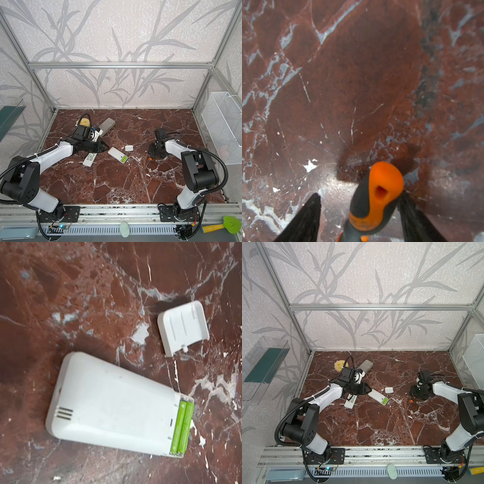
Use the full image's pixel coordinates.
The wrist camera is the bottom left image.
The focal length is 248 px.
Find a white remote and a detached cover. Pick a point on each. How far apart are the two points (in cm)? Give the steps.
White remote: pixel (114, 413), depth ≈ 17.6 cm
Detached cover: pixel (183, 325), depth ≈ 22.8 cm
Difference in the image plane ≈ 8.9 cm
Depth difference = 22.8 − 17.6 = 5.2 cm
Distance = √(difference in the image plane² + depth difference²) = √(8.9² + 5.2²) = 10.3 cm
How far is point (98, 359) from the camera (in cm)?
17.4
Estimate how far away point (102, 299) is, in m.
0.19
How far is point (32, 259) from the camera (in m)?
0.16
